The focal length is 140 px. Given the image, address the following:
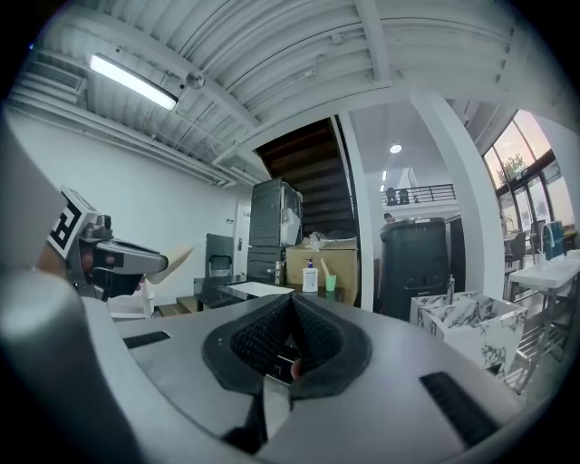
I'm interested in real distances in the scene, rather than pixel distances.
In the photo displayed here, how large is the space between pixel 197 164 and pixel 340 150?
2621 mm

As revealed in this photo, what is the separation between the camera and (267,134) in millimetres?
1705

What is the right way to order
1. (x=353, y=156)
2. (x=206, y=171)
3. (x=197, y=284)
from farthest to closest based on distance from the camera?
(x=206, y=171)
(x=353, y=156)
(x=197, y=284)

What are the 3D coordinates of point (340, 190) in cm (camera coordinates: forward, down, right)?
(237.1, -68.6, 89.2)

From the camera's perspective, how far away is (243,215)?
341.0 cm

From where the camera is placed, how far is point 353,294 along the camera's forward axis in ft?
2.865

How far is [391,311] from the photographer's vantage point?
884mm

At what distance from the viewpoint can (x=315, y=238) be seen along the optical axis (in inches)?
45.32

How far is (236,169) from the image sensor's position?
254.9 centimetres

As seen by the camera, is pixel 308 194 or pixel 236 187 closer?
pixel 308 194

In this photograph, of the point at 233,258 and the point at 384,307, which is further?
the point at 233,258

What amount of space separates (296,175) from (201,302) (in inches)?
87.71

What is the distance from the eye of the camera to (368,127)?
2315 mm

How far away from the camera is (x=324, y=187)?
2.383 meters

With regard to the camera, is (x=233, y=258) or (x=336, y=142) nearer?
(x=336, y=142)

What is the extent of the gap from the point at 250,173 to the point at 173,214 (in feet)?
5.983

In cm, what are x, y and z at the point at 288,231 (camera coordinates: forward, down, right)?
(155.9, 3.6, -3.0)

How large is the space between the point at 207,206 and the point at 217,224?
46.0cm

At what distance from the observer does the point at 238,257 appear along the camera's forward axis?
3.127 m

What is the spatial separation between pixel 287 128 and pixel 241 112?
650mm

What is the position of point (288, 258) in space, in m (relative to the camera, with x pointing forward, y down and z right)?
(1.084, 0.244, -0.021)

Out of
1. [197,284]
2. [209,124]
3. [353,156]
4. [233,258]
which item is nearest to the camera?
[197,284]

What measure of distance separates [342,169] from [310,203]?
97.5 centimetres
